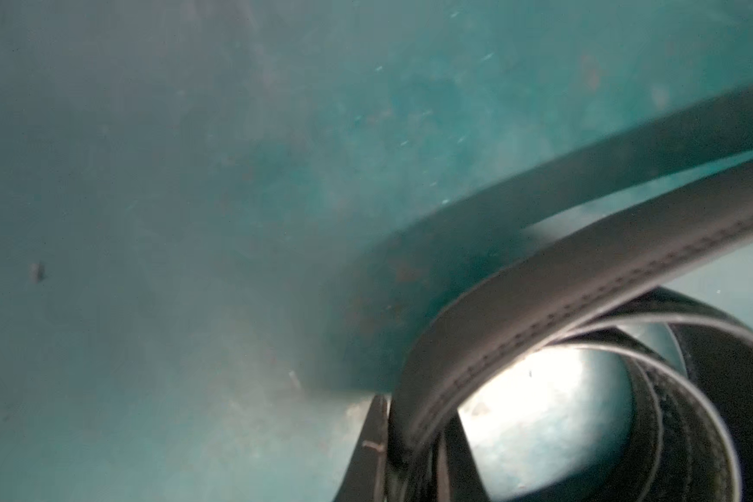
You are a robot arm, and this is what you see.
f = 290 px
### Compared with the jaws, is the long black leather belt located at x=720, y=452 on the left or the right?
right

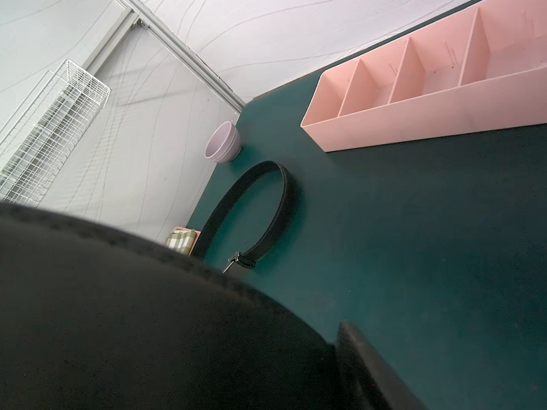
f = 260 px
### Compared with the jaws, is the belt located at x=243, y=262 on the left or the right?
left

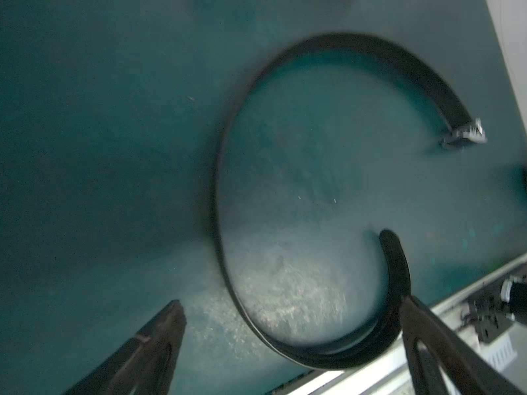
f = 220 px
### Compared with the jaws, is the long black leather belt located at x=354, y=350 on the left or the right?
right

